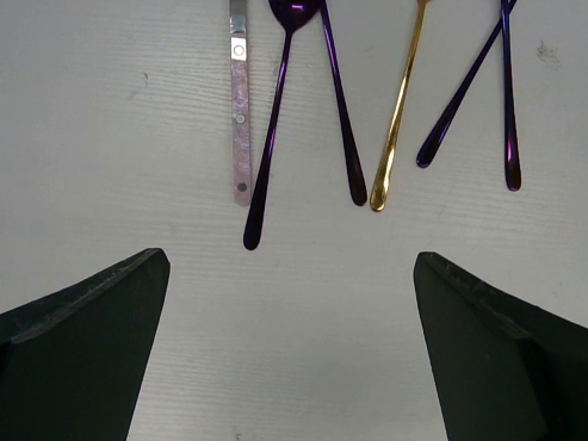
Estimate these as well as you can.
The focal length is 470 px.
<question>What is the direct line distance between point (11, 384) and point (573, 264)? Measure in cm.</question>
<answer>36.5 cm</answer>
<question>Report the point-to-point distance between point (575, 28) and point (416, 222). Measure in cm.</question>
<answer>18.6 cm</answer>
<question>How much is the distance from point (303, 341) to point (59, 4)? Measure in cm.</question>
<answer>28.4 cm</answer>
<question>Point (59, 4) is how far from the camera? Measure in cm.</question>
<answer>31.1 cm</answer>
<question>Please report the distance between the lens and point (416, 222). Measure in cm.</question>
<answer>33.1 cm</answer>
